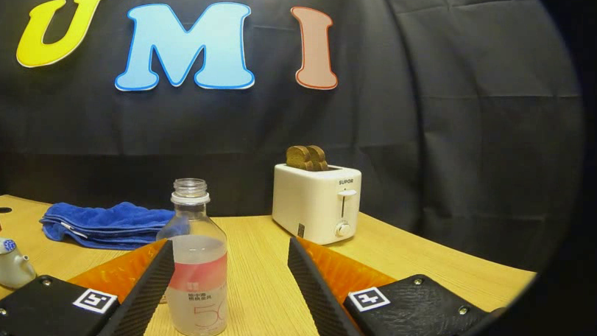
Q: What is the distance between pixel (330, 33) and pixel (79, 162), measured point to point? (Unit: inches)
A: 35.3 in
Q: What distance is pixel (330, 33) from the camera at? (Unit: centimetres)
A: 67.0 cm
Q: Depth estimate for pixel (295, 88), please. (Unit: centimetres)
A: 63.8 cm
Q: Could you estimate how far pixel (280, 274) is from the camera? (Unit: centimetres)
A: 35.9 cm
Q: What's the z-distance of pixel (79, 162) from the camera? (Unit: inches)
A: 16.7 in
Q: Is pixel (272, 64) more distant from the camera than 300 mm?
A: yes
